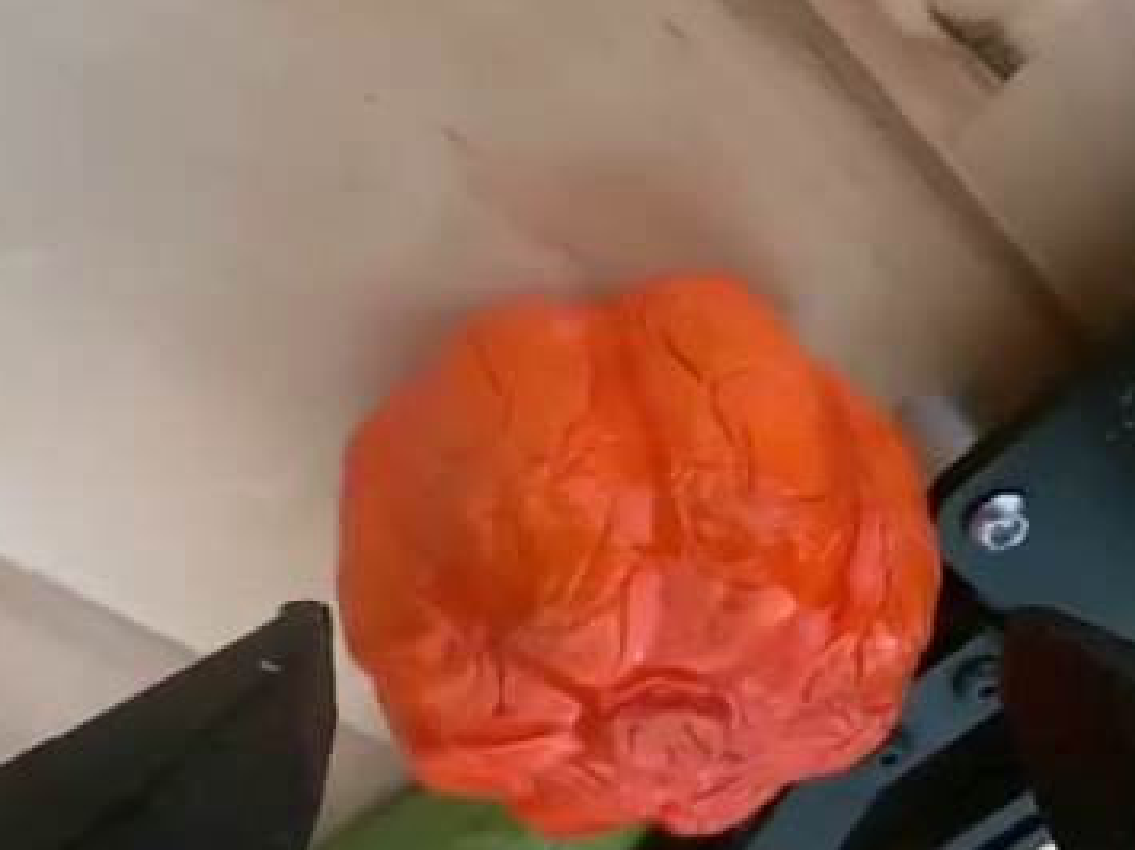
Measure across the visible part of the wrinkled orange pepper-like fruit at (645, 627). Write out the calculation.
True span ~ 6.9 cm
Edges: (594, 297), (677, 834)
Span in the image = sqrt((677 - 594)**2 + (834 - 297)**2) = 543 px
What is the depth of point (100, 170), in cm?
13.3
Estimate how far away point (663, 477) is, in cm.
11.2
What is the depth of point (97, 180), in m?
0.133
